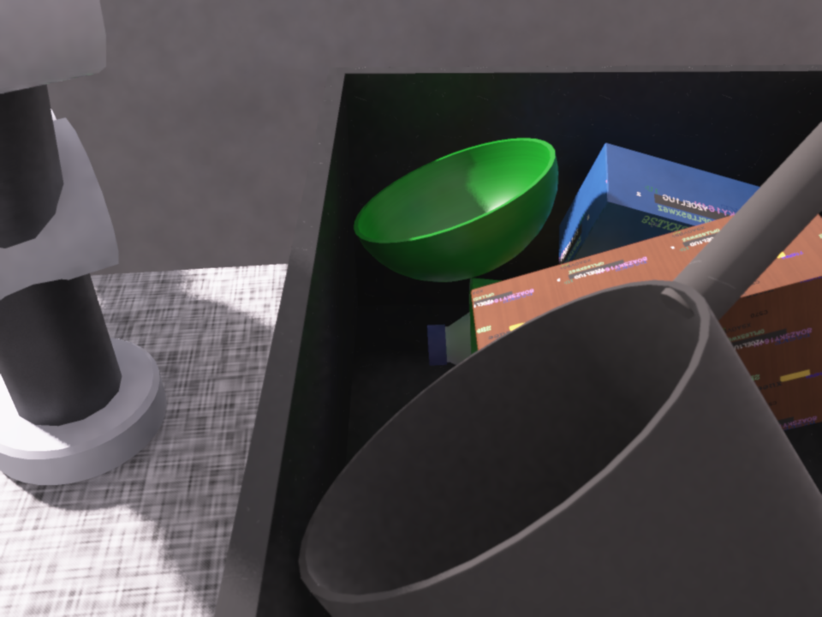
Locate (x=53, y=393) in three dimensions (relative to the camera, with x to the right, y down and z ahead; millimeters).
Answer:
(-244, 58, 529)

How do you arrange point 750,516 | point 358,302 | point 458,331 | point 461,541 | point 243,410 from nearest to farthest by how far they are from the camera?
point 750,516, point 461,541, point 458,331, point 243,410, point 358,302

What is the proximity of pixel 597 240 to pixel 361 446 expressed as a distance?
22.6cm

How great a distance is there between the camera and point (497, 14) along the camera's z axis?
951mm

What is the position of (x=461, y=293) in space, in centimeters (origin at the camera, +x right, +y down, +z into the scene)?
(4.5, -1.4, 70.0)

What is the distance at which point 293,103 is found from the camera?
99.4 centimetres

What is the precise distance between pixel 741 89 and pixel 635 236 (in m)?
0.157

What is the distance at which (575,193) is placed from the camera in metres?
0.638

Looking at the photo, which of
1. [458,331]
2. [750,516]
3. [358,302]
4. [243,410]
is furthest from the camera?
[358,302]

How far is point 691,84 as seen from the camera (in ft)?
1.909

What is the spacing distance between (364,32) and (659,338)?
0.741 meters

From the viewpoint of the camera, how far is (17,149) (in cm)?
37.5

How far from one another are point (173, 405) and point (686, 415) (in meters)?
0.481

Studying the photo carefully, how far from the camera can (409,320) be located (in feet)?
2.263

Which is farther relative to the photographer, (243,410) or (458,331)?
(243,410)

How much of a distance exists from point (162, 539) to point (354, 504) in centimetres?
24.3

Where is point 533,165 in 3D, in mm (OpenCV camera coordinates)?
(84, -98, 533)

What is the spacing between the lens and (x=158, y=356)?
2.158 ft

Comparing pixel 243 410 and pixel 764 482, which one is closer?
pixel 764 482

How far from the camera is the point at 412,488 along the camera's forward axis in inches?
13.81

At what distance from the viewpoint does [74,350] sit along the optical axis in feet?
1.709

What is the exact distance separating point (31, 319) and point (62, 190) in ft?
0.299
